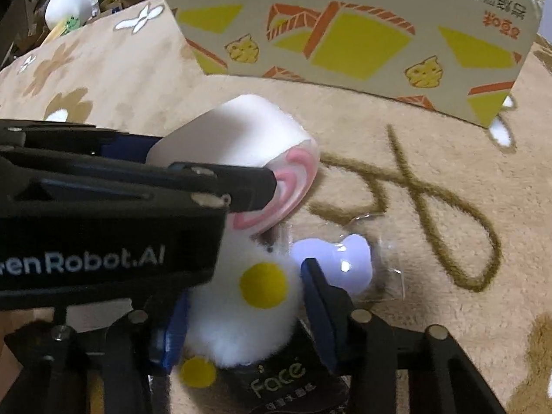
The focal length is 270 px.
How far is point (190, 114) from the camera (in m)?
0.197
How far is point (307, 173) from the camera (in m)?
0.130
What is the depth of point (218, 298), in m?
0.101
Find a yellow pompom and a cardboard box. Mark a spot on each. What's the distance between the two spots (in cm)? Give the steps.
Yellow pompom: at (263, 283), depth ≈ 10.2 cm
Cardboard box: at (401, 10), depth ≈ 9.7 cm
Difference in the image plane ≈ 14.9 cm
Depth difference = 10.2 - 9.7 = 0.5 cm
Total distance = √(difference in the image plane² + depth difference²) = √(14.9² + 0.5²) = 14.9 cm
